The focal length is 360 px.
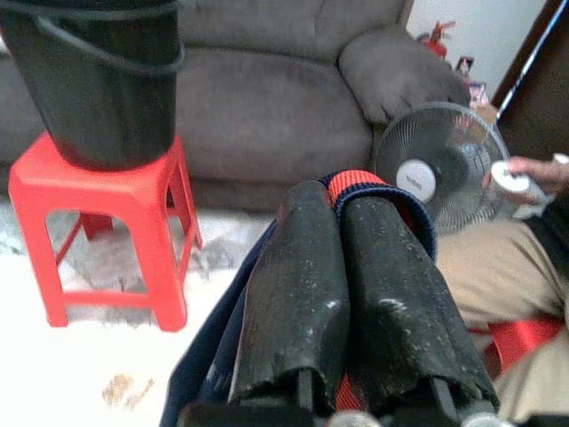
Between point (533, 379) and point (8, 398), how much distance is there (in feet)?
3.31

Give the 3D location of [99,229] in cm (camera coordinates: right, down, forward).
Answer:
(-56.8, 6.3, 108.6)

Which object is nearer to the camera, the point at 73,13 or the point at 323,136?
the point at 73,13

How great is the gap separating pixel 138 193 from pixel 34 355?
53.2 cm

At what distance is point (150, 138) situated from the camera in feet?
2.12

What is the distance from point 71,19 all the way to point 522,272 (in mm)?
777

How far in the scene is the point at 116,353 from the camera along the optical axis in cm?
86.6

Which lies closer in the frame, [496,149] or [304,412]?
[304,412]

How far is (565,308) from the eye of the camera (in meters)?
0.59

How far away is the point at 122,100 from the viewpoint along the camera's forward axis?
560 millimetres

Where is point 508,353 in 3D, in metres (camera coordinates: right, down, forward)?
(0.405, 0.263, 0.645)

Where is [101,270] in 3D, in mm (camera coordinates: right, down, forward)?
(-523, 178, 1015)

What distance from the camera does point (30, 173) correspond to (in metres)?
0.64

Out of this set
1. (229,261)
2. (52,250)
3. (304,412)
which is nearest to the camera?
(304,412)

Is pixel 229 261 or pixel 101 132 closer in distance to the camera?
pixel 101 132

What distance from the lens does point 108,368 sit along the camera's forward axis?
838mm

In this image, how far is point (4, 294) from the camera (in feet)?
3.09

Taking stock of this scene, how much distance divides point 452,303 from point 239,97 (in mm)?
976

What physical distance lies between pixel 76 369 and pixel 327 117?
0.88 m

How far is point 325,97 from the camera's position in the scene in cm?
103.9

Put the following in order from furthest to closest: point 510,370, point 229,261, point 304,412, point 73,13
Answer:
point 229,261 → point 510,370 → point 73,13 → point 304,412

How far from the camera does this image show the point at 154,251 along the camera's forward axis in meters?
0.73

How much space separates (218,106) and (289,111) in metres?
0.19
